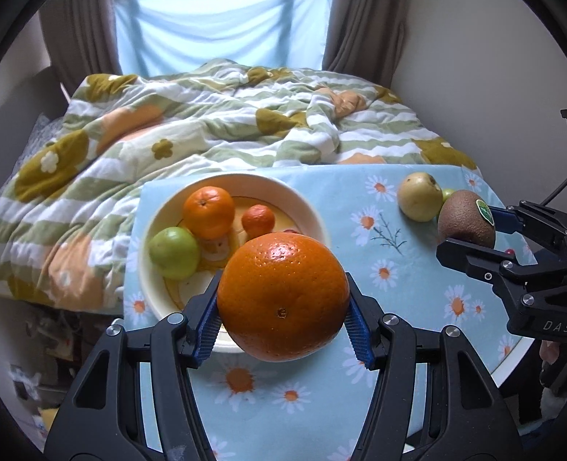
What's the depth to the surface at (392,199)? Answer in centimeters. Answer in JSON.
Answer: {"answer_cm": 31.1}
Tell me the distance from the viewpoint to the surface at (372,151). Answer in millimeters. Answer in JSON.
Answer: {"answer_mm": 625}
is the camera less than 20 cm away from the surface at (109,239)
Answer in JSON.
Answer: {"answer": false}
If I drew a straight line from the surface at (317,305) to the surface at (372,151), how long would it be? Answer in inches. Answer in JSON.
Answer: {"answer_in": 26.2}
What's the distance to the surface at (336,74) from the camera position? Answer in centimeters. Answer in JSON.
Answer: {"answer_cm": 101.1}
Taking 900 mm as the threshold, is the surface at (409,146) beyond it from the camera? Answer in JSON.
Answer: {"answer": false}
